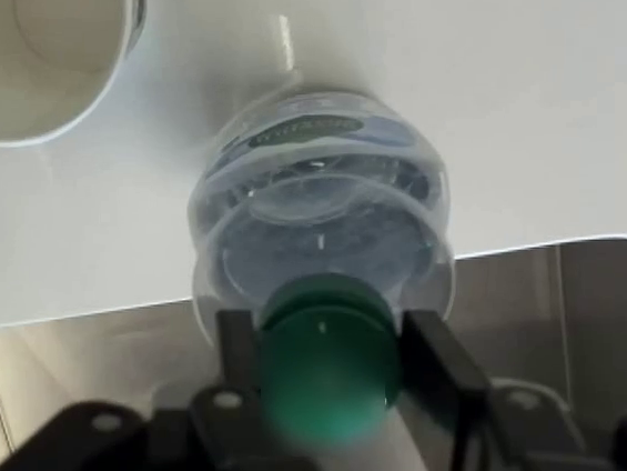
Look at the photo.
How far is the green lid at pixel <329, 364> located from the surface at <306, 233> (centimeters)?
Approx. 5 centimetres.
Of the surface at <398, 283> and the green lid at pixel <329, 364>, which has the smaller depth?
The green lid at pixel <329, 364>.
Where along the depth axis is the surface at <140, 20>, counting from the camera (centimeters)?
Approx. 35 centimetres.
Can you tell how far the surface at <306, 233> is from the camera (centimeters)?
Approx. 21 centimetres.
